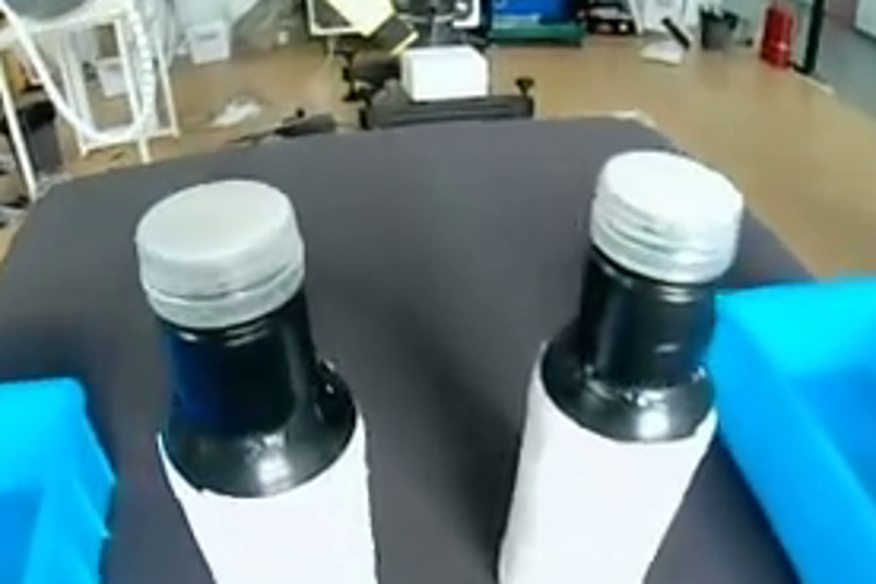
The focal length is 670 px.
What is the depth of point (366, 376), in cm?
40.3
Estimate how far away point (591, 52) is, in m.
3.38
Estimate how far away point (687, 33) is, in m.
3.67
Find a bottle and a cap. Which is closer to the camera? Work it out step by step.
Bottle: at (623, 420), depth ≈ 18.7 cm
Cap: at (220, 245), depth ≈ 14.1 cm
Depths: 14.1 < 18.7
Closer to the camera: cap
